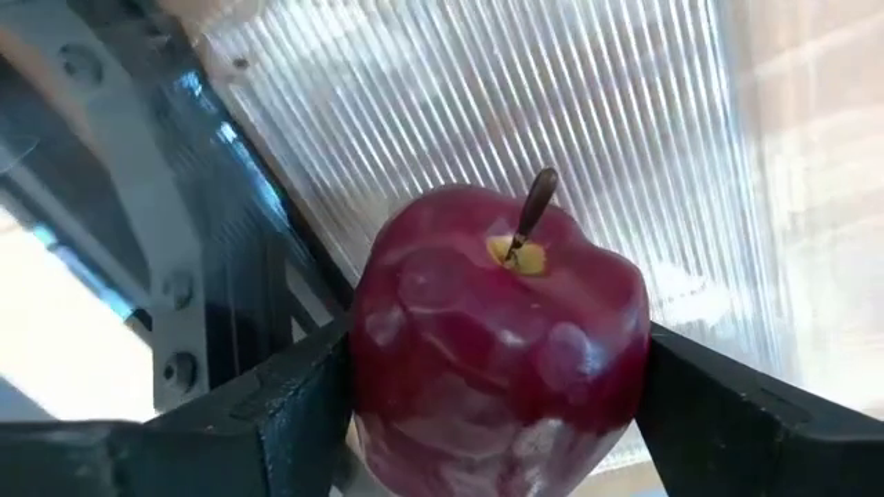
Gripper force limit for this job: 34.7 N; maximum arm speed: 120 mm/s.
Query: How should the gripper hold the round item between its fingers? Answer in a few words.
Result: Gently but firmly, without squeezing hard.
Query: How far are the fingers' ends from the apple at [499, 344]? Roughly is fine. Say it as you would aloud.
Result: thirty-six millimetres
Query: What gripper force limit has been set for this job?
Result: The gripper force limit is set to 34.7 N.
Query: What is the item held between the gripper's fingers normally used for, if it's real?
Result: It is normally eaten as a snack or used in cooking.
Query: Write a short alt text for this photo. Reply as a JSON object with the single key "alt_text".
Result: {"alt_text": "A shiny dark red apple with a brown stem held between black gripper fingers, with a clear ribbed sheet behind it."}
